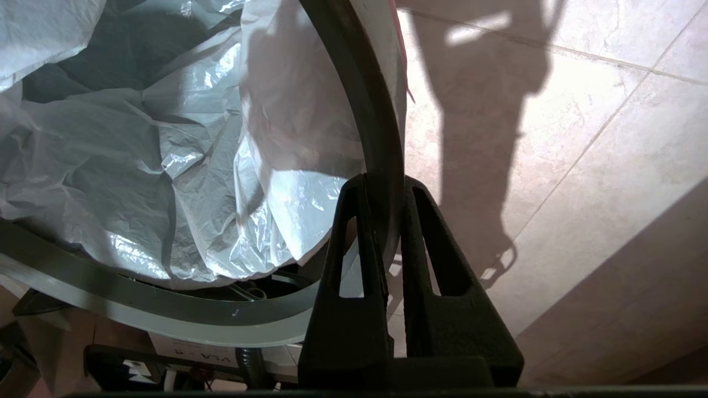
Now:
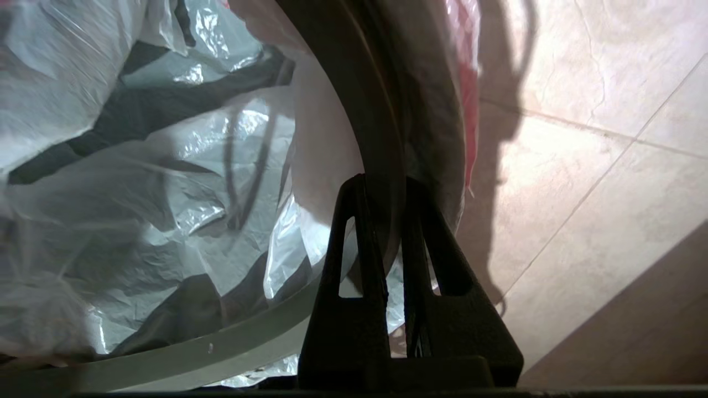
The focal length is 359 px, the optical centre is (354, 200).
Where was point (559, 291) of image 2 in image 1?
[569, 236]
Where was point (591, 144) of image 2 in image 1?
[603, 77]
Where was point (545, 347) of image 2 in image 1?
[554, 296]
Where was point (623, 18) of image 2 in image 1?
out of view
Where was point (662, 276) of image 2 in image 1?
[678, 221]
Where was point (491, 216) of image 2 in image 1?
[499, 156]
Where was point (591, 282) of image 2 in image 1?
[603, 227]
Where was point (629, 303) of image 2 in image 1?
[642, 249]
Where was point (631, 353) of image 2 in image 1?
[644, 302]
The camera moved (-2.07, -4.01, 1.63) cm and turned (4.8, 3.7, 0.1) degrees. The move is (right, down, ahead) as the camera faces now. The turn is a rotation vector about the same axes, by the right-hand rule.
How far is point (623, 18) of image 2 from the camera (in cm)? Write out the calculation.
In image 1: out of view, so can't triangulate
Depth by eye: about 33.0 cm
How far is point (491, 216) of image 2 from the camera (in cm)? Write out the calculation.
In image 1: (499, 156)
Lens distortion: small
Without the rotation = (499, 156) rotated by (-4.8, -3.7, -0.1) degrees = (472, 187)
Disparity in y = 187 - 216 = -29 px
Pixels from centre = 187 - 200 = -13 px
Depth = (focal length * move down - pixels from centre * move ahead) / disparity = (359 * (-4.01) - (-13) * 1.63) / (-29) = (-1439.59 - (-21.19)) / (-29) = -1418.4 / (-29) = 48.9 cm
